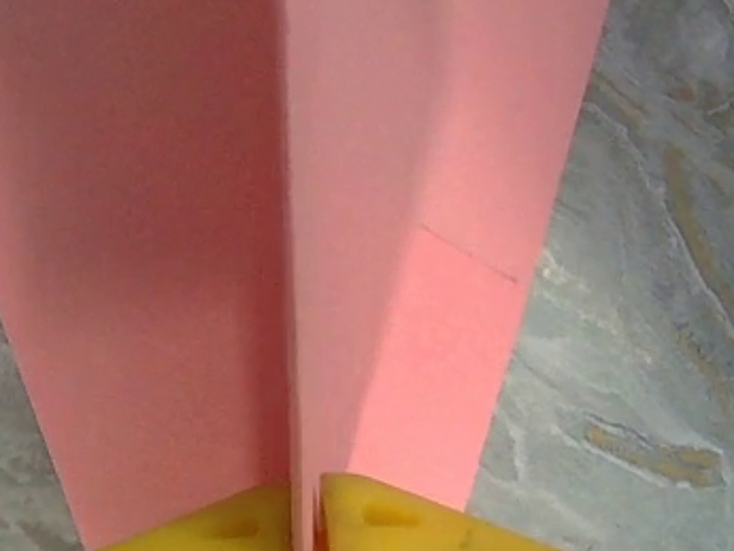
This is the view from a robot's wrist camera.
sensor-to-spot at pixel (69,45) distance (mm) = 107
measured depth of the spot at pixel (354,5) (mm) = 117
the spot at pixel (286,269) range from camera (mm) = 108
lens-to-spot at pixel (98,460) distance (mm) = 102
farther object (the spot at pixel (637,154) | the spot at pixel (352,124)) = spot at pixel (637,154)
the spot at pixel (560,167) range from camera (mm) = 134
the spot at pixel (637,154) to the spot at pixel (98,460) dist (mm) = 96
